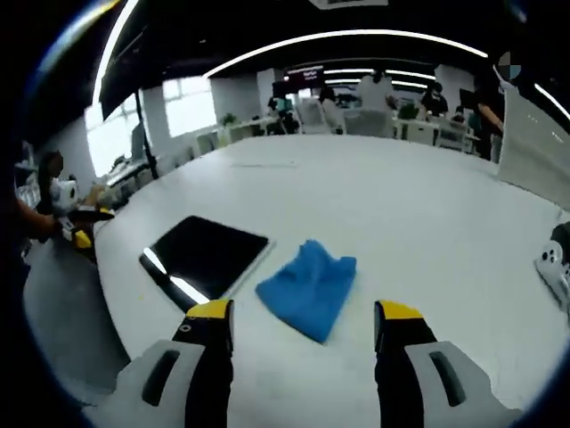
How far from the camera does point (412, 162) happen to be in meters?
0.524

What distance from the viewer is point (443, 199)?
31.6cm

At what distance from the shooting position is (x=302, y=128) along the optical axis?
217.8 cm

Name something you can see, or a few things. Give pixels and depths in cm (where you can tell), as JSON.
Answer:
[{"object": "mirror", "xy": [207, 251]}, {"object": "crumpled blue cleaning cloth", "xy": [308, 288], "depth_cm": 18.6}, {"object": "round white table", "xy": [419, 205], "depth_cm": 30.8}]

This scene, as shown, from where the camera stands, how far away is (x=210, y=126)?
4689 mm

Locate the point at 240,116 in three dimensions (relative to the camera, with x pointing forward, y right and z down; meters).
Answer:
(5.399, -1.811, -3.393)

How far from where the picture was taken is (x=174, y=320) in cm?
16.8

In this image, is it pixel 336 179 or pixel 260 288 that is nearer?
pixel 260 288

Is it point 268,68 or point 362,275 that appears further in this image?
point 268,68

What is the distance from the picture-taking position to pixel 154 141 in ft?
11.472

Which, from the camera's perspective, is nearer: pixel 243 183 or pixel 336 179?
pixel 336 179

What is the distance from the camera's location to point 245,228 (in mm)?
312

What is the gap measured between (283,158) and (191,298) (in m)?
0.576

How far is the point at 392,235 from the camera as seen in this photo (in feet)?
0.826

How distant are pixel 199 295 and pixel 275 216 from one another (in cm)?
18.9

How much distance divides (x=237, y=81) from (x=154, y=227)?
262.16 inches

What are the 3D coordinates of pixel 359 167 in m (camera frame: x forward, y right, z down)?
(0.504, 0.183, -0.147)

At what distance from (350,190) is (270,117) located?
4454 mm
